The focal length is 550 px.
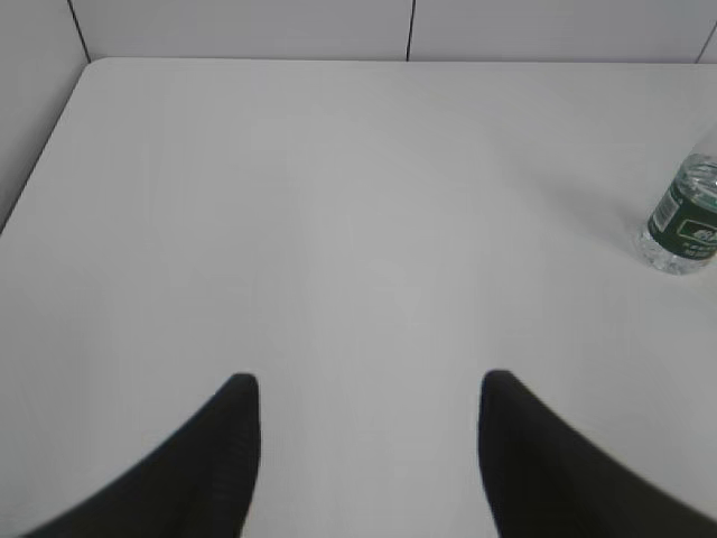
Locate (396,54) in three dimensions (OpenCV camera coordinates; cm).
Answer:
(4.9, -25.6, 72.0)

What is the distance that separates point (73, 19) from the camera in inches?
25.90

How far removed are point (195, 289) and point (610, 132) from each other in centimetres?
48.3

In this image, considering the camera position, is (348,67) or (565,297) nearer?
(565,297)

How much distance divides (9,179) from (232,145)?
0.699ft

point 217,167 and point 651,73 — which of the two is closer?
point 217,167

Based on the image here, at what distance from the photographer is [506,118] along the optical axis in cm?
64.2

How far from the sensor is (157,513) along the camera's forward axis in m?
0.071

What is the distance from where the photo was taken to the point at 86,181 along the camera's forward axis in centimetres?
54.0

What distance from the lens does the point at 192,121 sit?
613 mm

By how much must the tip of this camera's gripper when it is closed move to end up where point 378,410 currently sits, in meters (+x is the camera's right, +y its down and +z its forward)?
(0.011, 0.078, 0.272)

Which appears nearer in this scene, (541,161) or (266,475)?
(266,475)

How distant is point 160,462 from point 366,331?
1.168 ft

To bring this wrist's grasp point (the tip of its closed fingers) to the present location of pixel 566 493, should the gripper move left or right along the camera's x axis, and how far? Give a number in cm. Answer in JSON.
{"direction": "right", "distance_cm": 2.6}

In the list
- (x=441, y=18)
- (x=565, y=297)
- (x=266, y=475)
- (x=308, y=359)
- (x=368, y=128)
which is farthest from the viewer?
(x=441, y=18)

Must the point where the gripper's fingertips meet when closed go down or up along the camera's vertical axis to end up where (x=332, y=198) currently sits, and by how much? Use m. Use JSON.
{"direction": "up", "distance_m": 0.086}

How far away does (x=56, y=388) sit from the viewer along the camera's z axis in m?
0.394

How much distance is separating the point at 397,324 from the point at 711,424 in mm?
234

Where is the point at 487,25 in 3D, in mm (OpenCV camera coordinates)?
(163, -285, 701)

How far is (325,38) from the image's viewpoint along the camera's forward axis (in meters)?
0.699

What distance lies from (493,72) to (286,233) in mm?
381

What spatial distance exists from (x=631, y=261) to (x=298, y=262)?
11.71 inches

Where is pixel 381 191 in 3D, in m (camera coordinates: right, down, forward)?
(0.023, -0.060, 0.549)

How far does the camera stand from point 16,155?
54.8 cm

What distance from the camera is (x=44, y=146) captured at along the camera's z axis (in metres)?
0.601

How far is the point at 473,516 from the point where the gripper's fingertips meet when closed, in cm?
27.2

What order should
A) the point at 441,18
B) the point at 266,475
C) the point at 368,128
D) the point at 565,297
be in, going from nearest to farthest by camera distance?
the point at 266,475, the point at 565,297, the point at 368,128, the point at 441,18
